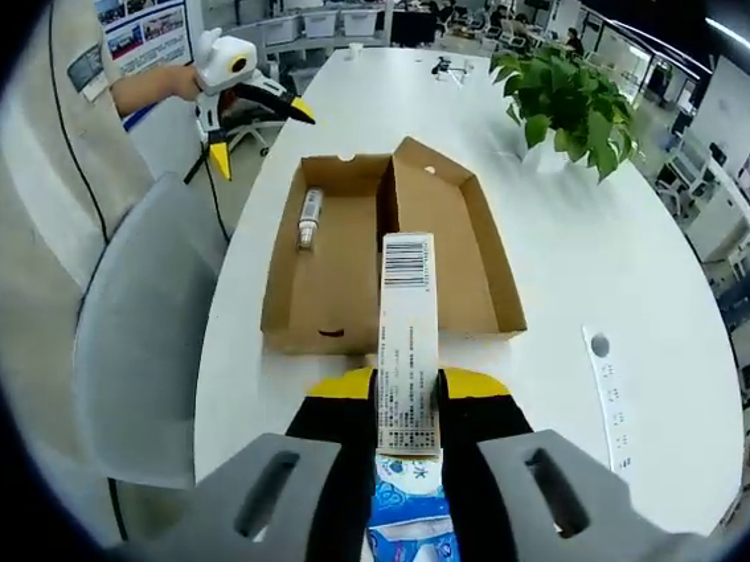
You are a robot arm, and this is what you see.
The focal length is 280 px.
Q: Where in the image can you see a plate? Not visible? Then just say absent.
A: absent
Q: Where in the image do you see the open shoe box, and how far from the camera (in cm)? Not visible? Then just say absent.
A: (375, 246), 43 centimetres
